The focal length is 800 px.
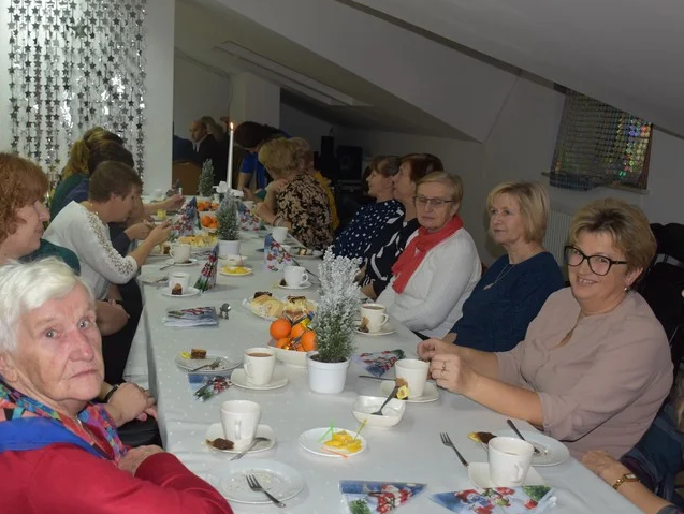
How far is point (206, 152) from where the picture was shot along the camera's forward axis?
949cm

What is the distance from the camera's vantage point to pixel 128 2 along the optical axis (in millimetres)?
6788

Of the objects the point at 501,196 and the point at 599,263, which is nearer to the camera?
the point at 599,263

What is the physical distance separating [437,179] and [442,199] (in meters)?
0.10

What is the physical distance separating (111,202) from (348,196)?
9.61ft

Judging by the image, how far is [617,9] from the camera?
9.35 feet

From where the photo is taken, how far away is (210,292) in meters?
3.05

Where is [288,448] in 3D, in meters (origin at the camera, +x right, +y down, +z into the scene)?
(-0.11, 0.39, 1.62)

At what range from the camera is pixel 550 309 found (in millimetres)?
2330

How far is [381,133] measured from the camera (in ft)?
36.4

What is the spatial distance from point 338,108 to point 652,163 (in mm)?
6202

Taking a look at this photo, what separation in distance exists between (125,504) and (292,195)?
3.92 meters

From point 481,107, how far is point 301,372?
5641 millimetres

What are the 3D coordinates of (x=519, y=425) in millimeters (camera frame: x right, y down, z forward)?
(410, 390, 1833)

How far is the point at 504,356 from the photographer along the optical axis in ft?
7.89

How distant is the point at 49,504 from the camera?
1.12 metres

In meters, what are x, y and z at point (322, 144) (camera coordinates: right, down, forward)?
(-0.29, -1.70, 11.98)

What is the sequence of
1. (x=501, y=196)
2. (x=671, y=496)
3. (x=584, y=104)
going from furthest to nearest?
(x=584, y=104) > (x=501, y=196) > (x=671, y=496)

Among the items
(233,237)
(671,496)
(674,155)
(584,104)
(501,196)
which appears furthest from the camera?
(584,104)

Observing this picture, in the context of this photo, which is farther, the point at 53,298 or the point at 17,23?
the point at 17,23

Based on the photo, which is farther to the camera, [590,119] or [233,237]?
[590,119]

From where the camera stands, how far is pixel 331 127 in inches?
531

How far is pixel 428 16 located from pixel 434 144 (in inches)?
179
